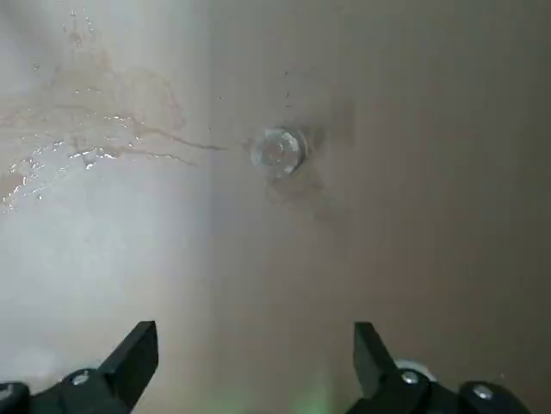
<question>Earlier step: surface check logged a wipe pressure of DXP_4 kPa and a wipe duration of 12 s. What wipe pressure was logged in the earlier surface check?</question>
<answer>DXP_4 kPa</answer>
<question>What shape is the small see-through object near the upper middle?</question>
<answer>It looks roughly round.</answer>
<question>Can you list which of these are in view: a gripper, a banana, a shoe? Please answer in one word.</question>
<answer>Gripper</answer>
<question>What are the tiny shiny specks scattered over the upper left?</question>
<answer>They look like drops of liquid.</answer>
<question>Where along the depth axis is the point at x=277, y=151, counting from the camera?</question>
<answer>Its depth is about 58.8 centimetres.</answer>
